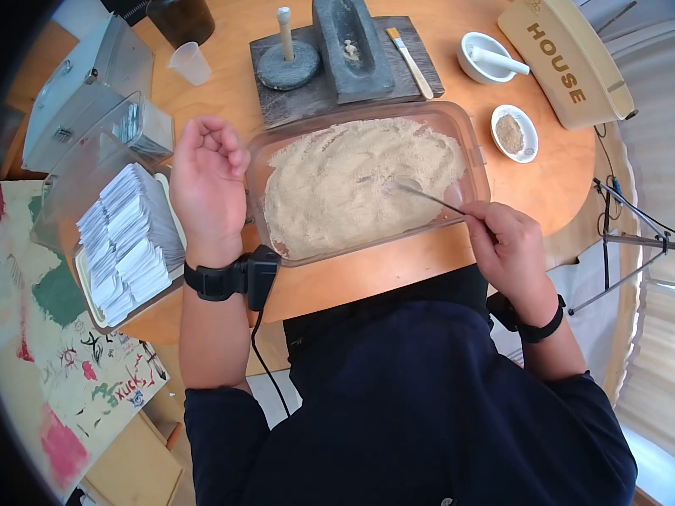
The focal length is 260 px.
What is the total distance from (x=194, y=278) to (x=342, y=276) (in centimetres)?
17.5

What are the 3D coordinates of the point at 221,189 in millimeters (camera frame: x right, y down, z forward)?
(-110, -59, 222)

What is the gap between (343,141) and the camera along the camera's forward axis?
0.302 meters

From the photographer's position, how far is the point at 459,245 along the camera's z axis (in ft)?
1.099

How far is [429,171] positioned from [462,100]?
0.141 meters

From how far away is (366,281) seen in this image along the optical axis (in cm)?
32.6

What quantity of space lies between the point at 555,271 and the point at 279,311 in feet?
4.765

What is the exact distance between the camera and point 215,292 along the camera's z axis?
236 mm

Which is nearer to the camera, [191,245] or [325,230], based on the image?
[191,245]

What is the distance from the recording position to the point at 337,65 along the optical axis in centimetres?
21.1

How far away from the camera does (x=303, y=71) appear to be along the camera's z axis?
23.5cm

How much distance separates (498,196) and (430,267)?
5.91 inches

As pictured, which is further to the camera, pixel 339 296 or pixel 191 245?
pixel 339 296

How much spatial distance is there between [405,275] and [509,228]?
0.154 metres

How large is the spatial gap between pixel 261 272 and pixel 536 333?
320 millimetres

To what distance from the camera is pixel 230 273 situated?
0.803 ft

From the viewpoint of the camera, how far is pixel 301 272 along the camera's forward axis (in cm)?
31.6

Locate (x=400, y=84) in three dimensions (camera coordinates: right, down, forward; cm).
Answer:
(7.0, -20.6, 26.3)

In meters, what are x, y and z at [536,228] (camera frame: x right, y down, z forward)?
(0.199, -0.025, 0.206)

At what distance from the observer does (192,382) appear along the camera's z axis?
0.264m

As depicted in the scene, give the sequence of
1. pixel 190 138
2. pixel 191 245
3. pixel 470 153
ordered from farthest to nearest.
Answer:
pixel 470 153, pixel 191 245, pixel 190 138

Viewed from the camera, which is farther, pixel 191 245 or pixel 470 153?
pixel 470 153

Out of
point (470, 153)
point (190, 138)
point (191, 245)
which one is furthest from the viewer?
point (470, 153)
